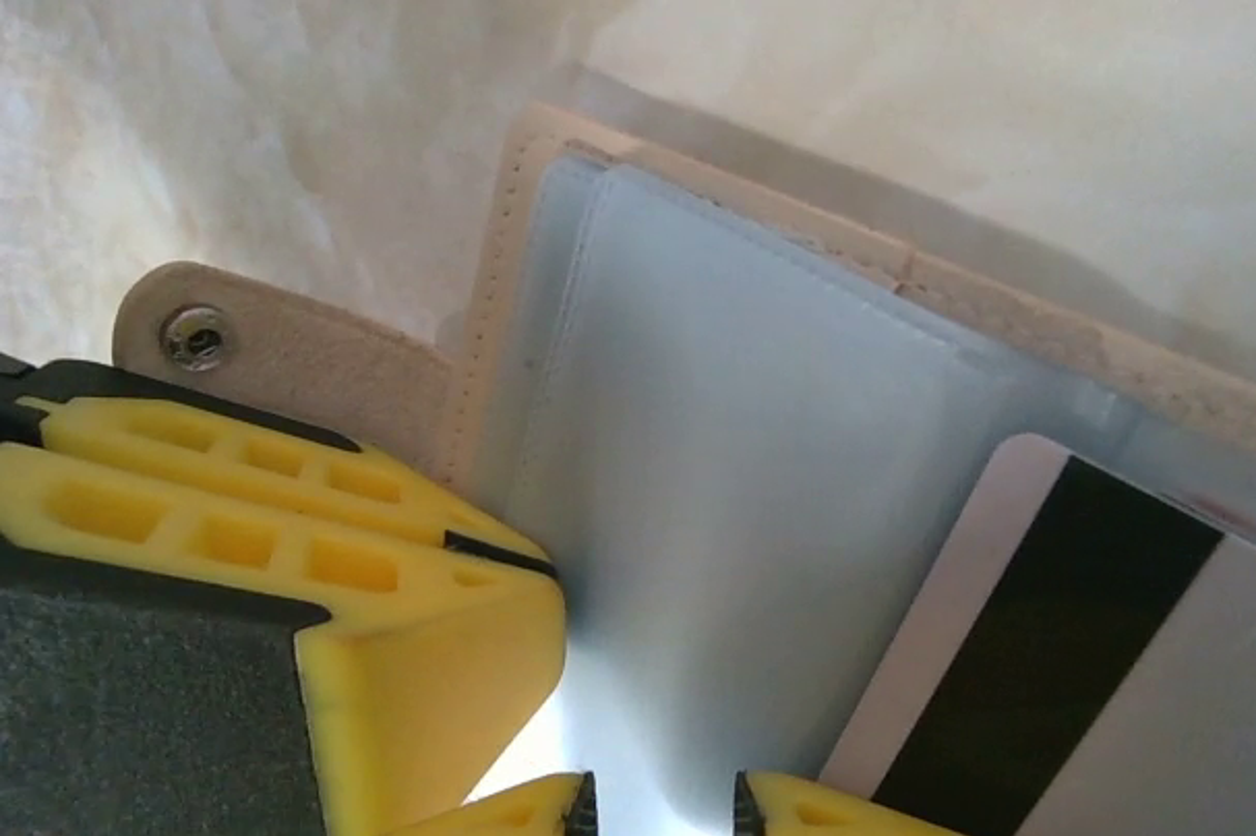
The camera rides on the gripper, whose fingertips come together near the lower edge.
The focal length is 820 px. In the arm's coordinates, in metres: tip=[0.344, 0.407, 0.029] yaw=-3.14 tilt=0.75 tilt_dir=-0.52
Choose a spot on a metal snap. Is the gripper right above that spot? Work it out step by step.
Metal snap: pixel (197, 332)
Where the gripper would land: (721, 780)
Error right in the picture ~ -0.078 m
Error up in the picture ~ 0.059 m
Picture right, in the arm's axes = (cos(yaw), sin(yaw)) = (cos(-3.14), sin(-3.14)) = (-1.000, -0.002)
Picture up, in the arm's axes = (-sin(yaw), cos(yaw)) = (0.002, -1.000)
Move = error right * picture right + error up * picture up = -0.078 * (-1.000, -0.002) + 0.059 * (0.002, -1.000) = (0.078, -0.059) m
Goal = tip + move = (0.344, 0.407) + (0.078, -0.059) = (0.422, 0.348) m
Length of the move = sqrt(0.078**2 + (-0.059)**2) = 0.098 m
Lined up (within 0.02 m)? 0.098 >= 0.02, so no
